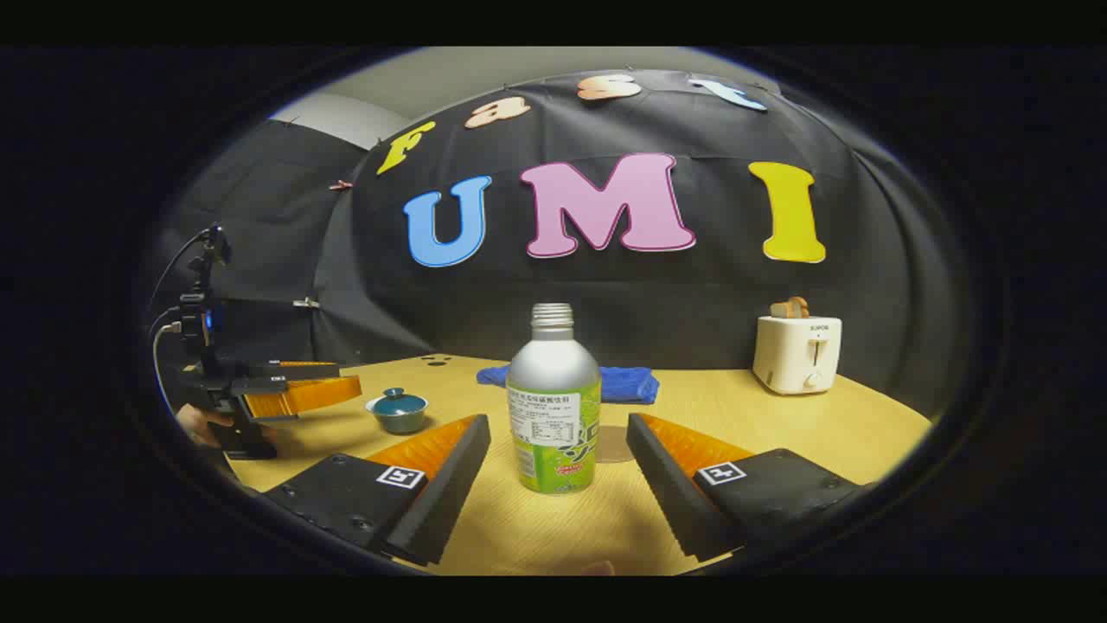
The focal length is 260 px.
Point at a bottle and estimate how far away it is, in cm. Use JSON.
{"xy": [553, 407], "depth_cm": 17.2}
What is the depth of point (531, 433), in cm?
17.9
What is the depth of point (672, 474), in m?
0.078
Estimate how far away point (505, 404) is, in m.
0.434
